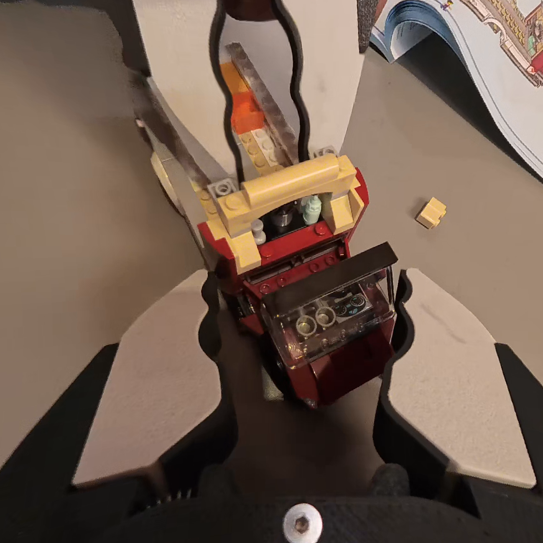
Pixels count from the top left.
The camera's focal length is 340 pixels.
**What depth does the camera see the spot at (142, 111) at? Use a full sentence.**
The distance from the camera to the spot at (142, 111) is 7.1 inches.

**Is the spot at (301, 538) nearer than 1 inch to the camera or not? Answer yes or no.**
No

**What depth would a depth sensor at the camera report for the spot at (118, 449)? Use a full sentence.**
From the lens, the spot at (118, 449) is about 2.6 inches away.

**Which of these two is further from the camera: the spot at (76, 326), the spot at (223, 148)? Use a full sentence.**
Depth comparison of the spot at (76, 326) and the spot at (223, 148): the farther is the spot at (76, 326).

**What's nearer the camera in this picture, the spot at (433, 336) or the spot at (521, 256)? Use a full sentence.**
Between the spot at (433, 336) and the spot at (521, 256), the lens is nearest to the spot at (433, 336).

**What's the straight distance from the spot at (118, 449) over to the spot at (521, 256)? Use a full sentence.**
In the real scene, the spot at (118, 449) and the spot at (521, 256) are separated by 8.6 inches, point to point.

